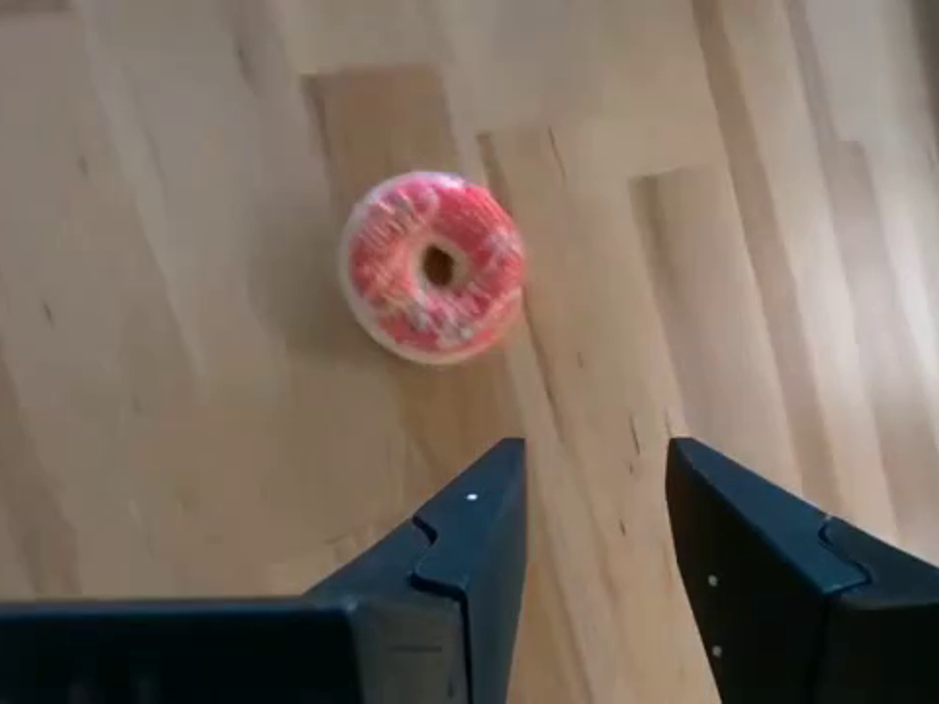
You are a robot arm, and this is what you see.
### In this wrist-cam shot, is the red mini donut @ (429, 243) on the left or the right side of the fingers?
left

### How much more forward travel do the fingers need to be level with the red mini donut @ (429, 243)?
approximately 6.6 centimetres

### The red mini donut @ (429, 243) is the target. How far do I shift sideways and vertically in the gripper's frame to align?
left 4.0 centimetres, up 2.6 centimetres

